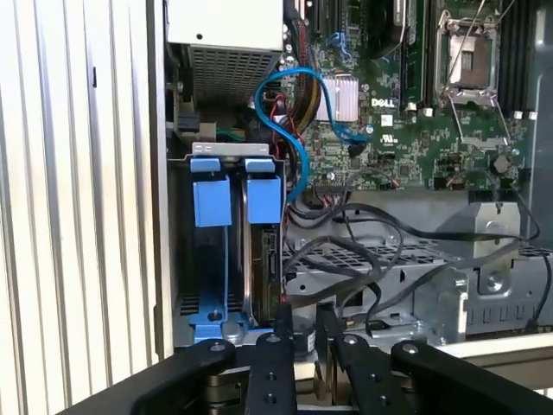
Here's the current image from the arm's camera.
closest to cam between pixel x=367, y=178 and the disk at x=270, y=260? That's the disk at x=270, y=260.
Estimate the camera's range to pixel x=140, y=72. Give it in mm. I'd say 330 millimeters.
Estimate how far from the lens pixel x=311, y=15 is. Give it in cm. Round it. Roughly 33 centimeters from the viewpoint.
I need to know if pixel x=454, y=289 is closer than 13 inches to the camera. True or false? True.
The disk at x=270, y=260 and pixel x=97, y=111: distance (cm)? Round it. That's roughly 23 centimeters.
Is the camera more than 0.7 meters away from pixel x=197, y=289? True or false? False.
